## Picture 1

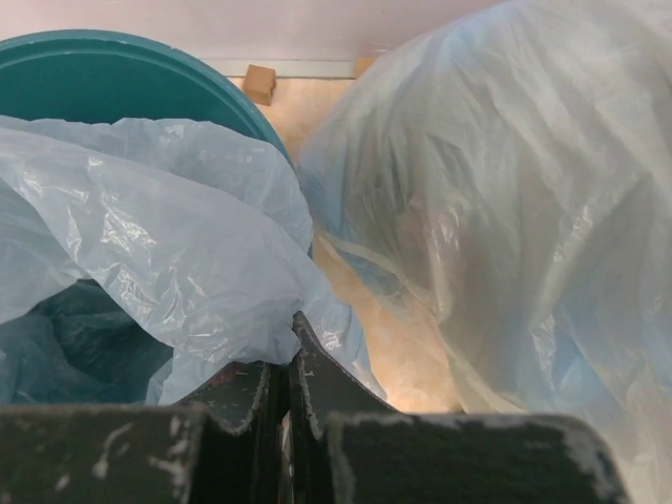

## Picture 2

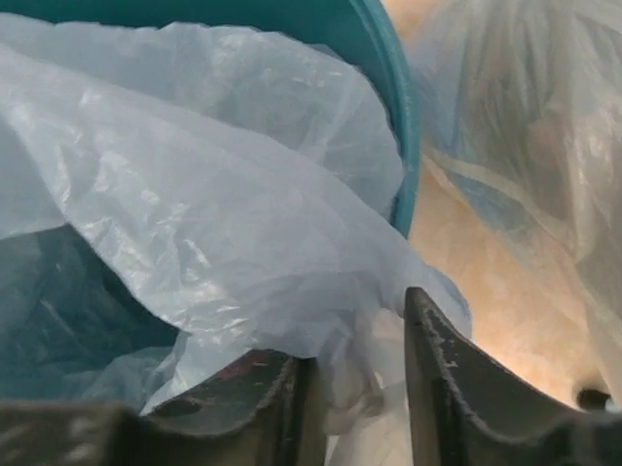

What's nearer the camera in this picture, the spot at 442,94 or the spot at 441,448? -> the spot at 441,448
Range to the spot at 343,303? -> 12.5cm
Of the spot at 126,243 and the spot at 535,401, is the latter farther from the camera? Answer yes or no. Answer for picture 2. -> no
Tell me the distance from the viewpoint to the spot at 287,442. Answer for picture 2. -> 8.1cm
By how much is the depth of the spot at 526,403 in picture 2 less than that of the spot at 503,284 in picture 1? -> 14.2cm
